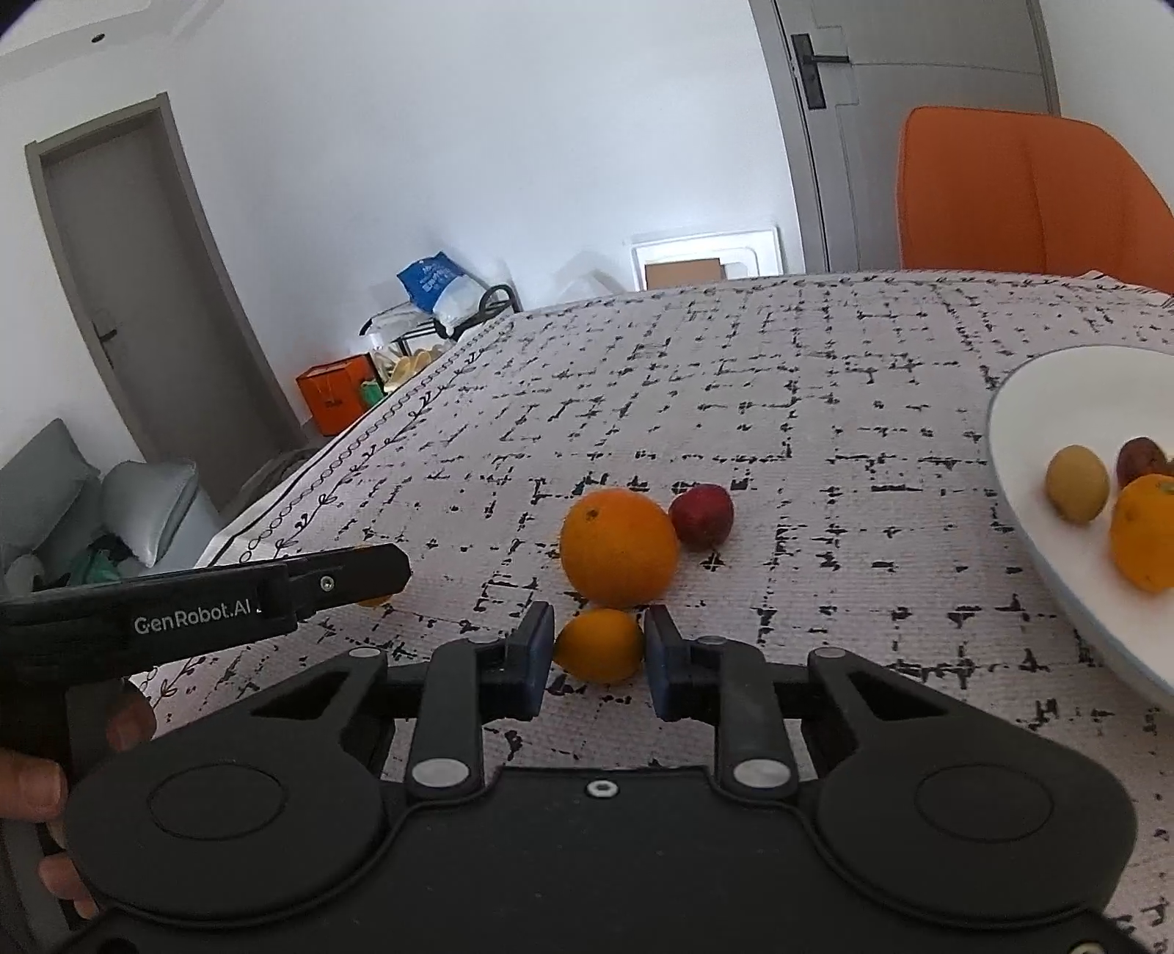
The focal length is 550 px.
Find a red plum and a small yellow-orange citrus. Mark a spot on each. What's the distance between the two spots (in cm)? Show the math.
Red plum: pixel (703, 516), depth ≈ 19.0 cm
Small yellow-orange citrus: pixel (600, 646), depth ≈ 12.4 cm
Offset in the image plane ≈ 4.5 cm
Depth offset = 19.0 - 12.4 = 6.6 cm
Total distance = √(offset in the image plane² + depth offset²) = √(4.5² + 6.6²) = 8.0 cm
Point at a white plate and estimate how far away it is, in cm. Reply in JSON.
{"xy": [1043, 412], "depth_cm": 16.3}
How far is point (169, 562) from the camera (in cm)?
108.5
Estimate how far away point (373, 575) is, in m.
0.159
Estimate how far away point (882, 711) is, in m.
0.073
